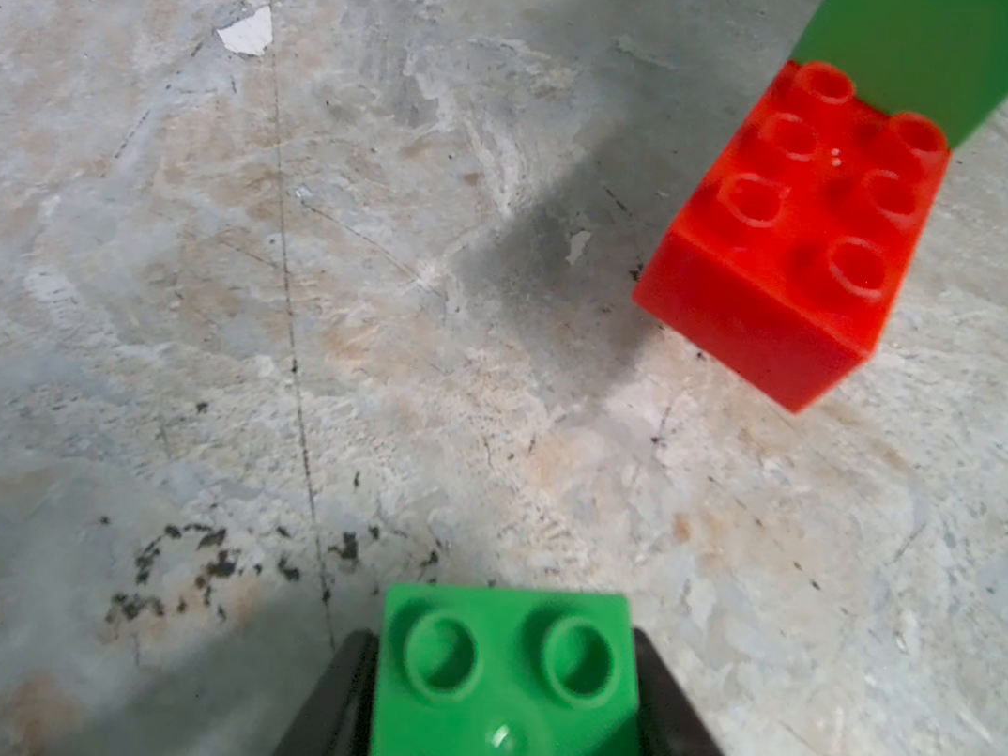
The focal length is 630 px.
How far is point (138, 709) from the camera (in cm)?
10.2
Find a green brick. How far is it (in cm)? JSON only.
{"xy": [503, 734], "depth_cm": 7.2}
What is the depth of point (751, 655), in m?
0.118
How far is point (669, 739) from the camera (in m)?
0.069
